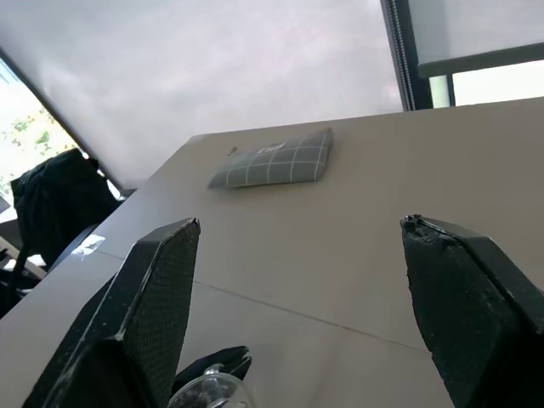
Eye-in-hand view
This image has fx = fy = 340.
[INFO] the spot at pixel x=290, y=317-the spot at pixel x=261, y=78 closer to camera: The spot at pixel x=290, y=317.
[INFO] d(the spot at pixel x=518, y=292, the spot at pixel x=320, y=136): 0.51 m.
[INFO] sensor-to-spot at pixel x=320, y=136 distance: 0.55 m.
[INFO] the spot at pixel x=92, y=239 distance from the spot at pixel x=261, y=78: 0.57 m.
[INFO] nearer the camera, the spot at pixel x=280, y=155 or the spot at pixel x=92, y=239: The spot at pixel x=280, y=155.
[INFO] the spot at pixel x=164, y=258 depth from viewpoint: 0.07 m.
